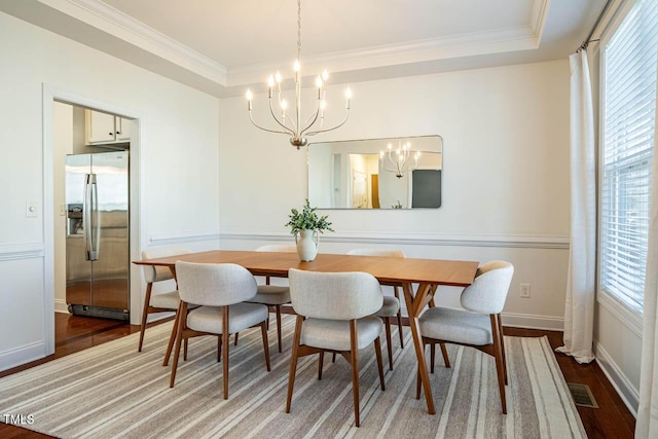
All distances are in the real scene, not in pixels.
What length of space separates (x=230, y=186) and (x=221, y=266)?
2.78 meters

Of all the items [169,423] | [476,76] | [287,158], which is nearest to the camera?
[169,423]

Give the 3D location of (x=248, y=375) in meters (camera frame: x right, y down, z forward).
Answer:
(-0.53, 1.04, 2.76)

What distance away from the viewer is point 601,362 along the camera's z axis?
289 cm

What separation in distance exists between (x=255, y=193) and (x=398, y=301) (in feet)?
8.31

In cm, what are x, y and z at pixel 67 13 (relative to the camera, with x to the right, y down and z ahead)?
(-182, -143, 291)

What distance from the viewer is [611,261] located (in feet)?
9.27

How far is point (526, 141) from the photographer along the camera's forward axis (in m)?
3.86

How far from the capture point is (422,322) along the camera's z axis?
7.93 feet

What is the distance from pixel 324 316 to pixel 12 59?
9.31ft

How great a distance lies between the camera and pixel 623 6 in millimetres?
2469

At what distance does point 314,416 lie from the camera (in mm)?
2211

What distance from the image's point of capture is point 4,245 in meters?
2.90

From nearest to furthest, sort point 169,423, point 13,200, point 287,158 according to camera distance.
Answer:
1. point 169,423
2. point 13,200
3. point 287,158

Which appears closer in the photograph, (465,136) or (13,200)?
(13,200)

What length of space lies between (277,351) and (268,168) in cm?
231

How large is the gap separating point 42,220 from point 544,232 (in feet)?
13.7

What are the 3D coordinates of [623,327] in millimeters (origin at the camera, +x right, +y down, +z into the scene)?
(1762, 646, 2496)

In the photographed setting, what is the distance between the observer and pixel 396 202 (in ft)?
14.0

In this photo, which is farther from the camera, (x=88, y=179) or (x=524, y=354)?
(x=88, y=179)

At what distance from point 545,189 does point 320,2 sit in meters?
2.54

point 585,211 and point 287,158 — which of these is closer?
point 585,211

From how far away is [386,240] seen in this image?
14.2ft
